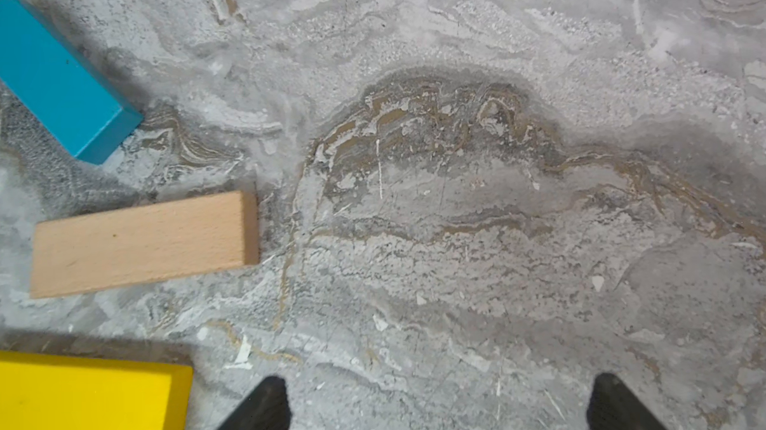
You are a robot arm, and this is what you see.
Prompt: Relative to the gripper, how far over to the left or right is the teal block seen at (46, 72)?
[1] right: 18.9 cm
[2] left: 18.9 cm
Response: [2] left: 18.9 cm

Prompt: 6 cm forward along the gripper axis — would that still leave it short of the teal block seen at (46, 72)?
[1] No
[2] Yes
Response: [2] Yes

